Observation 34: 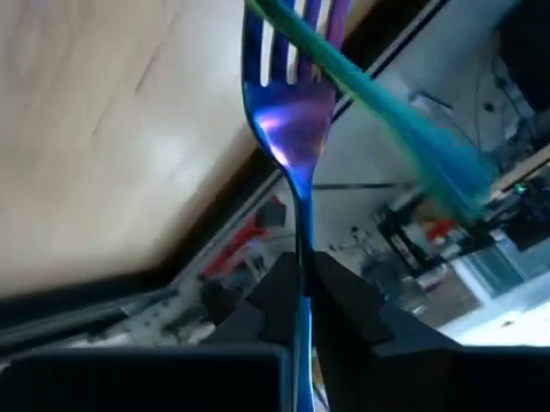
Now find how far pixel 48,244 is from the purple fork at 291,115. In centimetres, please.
Looks like 17.7 cm.

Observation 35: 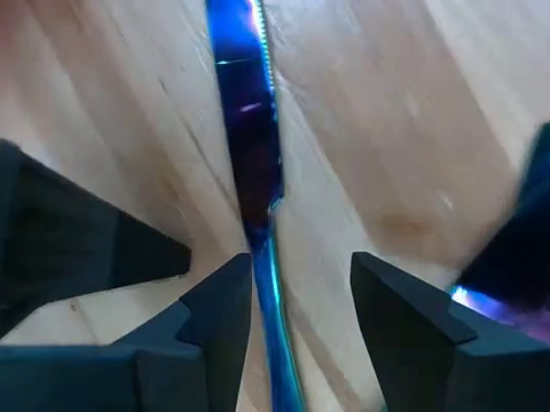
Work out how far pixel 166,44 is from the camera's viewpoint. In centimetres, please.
The depth is 13.1 cm.

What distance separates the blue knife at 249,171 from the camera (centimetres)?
It's roughly 13.0 cm from the lens.

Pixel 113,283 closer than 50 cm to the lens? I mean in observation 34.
yep

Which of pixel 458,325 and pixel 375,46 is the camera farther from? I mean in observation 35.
My answer is pixel 375,46.

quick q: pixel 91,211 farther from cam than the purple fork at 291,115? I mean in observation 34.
yep

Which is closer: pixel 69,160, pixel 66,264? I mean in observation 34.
Pixel 69,160 is the nearer one.

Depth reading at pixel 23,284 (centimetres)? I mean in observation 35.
It's about 10.8 cm away.

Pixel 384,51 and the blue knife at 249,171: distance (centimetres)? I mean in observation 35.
Around 5.7 cm, point to point.

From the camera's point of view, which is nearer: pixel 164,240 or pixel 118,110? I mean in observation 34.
pixel 118,110

